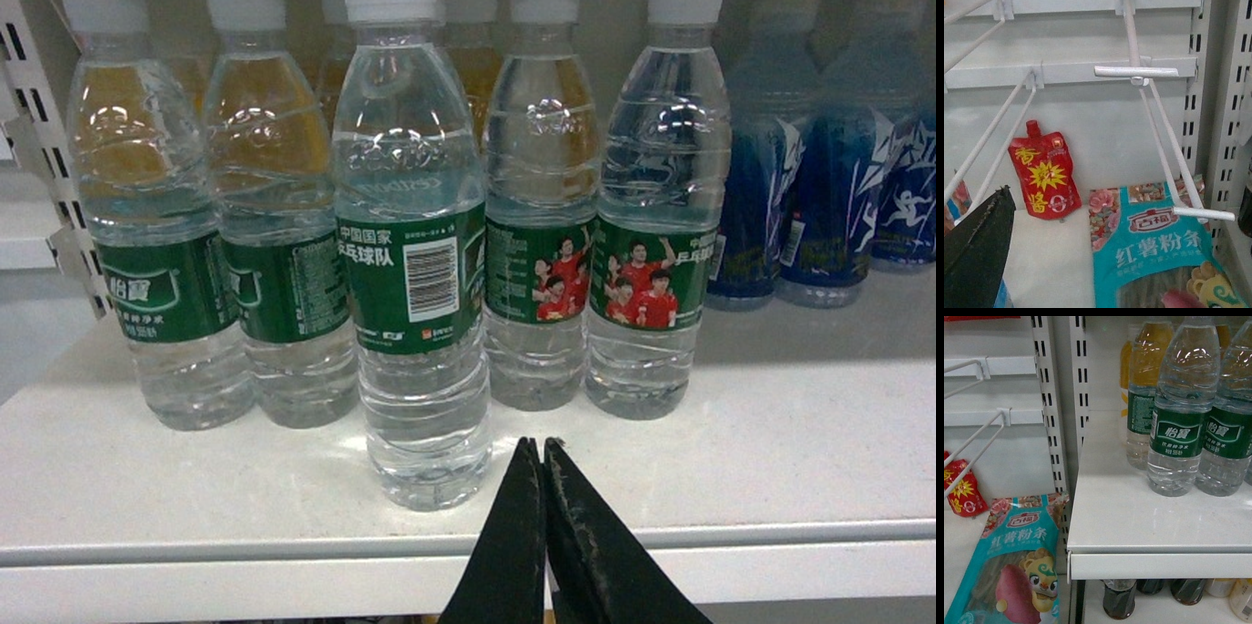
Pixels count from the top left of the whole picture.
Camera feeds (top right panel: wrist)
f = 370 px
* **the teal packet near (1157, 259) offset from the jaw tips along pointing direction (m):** 0.253
